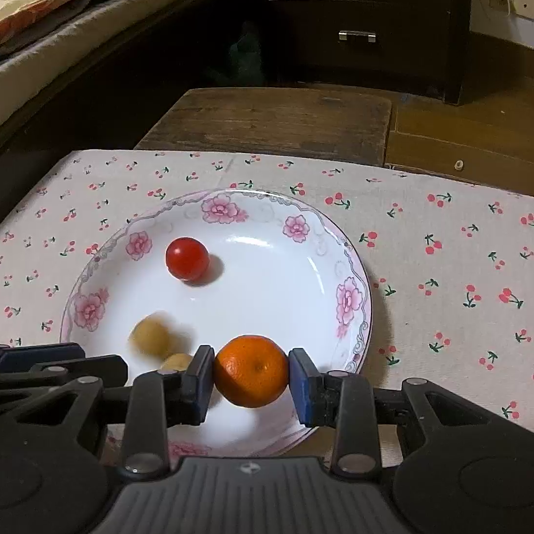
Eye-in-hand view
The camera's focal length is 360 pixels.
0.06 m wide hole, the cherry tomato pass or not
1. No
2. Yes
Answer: 2
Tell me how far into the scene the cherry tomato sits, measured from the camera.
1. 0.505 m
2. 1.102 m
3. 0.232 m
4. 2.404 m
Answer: 3
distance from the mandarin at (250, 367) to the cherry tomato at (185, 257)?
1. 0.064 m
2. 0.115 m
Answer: 2
